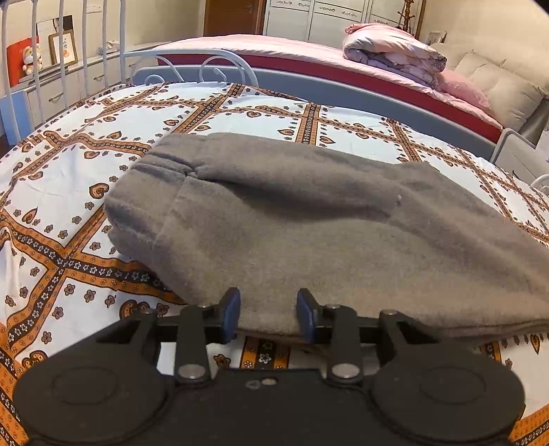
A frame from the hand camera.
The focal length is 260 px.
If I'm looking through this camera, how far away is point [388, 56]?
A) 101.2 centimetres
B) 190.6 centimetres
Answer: A)
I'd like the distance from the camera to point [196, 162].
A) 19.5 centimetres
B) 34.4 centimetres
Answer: A)
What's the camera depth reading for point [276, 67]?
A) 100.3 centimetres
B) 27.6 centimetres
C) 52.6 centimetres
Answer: A)
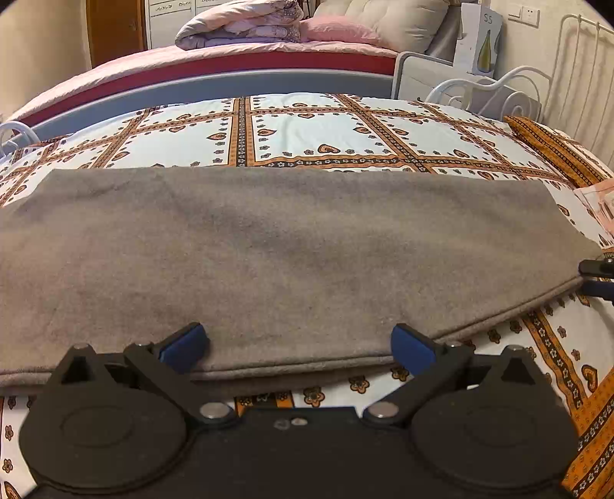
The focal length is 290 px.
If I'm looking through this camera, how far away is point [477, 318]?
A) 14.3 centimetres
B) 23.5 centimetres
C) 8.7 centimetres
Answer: A)
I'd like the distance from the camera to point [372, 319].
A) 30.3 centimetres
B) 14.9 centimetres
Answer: B)
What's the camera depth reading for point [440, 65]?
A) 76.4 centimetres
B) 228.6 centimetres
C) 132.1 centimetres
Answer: A)
